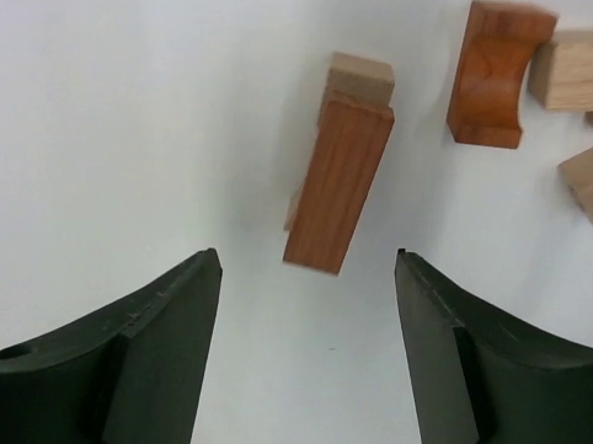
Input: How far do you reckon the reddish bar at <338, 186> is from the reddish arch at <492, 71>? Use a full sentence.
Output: As the crow flies, the reddish bar at <338, 186> to the reddish arch at <492, 71> is 8.9cm.
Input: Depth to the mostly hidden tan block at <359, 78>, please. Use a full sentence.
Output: In camera coordinates, the mostly hidden tan block at <359, 78> has a depth of 20.5cm.
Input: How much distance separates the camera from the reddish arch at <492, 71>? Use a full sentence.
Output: In camera coordinates, the reddish arch at <492, 71> has a depth of 21.3cm.
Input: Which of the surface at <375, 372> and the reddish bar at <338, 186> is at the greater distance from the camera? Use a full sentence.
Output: Seen from the camera, of the surface at <375, 372> and the reddish bar at <338, 186> the further one is the surface at <375, 372>.
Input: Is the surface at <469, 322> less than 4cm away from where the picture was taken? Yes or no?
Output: no
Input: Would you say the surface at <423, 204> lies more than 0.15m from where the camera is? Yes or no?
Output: yes
